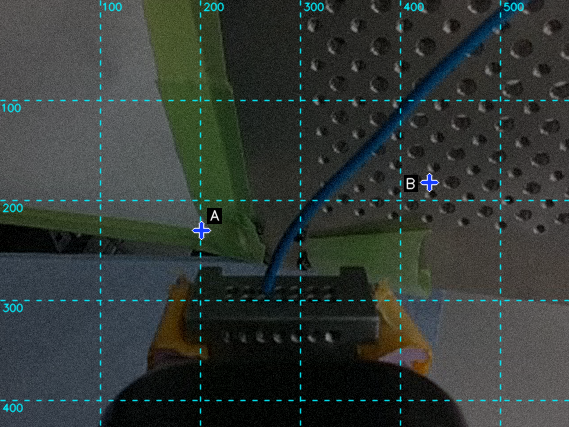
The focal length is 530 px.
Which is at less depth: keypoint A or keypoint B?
keypoint B

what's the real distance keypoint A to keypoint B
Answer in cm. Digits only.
17.4

